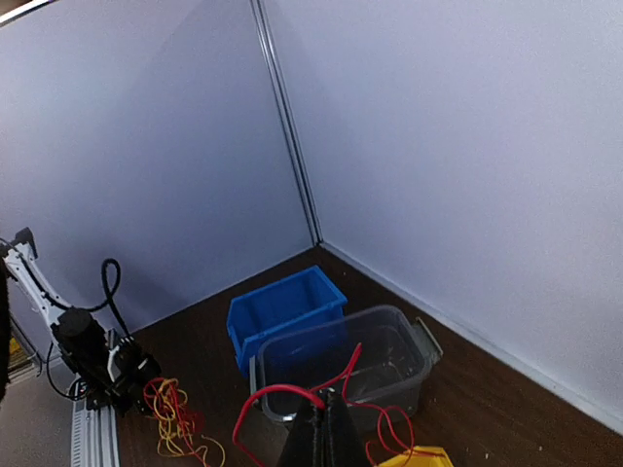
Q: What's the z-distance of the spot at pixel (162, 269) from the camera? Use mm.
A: 880 mm
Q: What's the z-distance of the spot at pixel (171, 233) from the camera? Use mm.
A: 869 mm
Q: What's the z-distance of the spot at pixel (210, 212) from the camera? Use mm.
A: 913 mm
